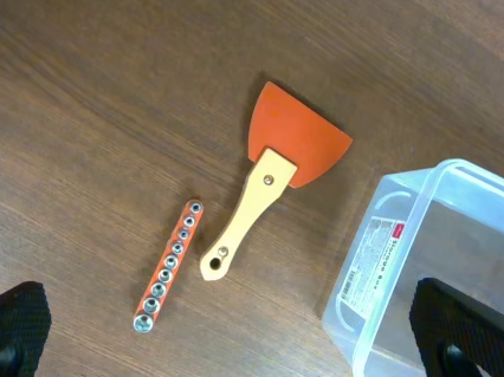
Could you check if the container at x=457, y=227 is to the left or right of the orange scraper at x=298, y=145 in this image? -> right
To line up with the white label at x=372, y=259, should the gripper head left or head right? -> right
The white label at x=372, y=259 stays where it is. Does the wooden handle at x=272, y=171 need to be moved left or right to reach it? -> right
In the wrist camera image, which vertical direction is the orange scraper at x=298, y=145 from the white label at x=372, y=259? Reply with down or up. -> up
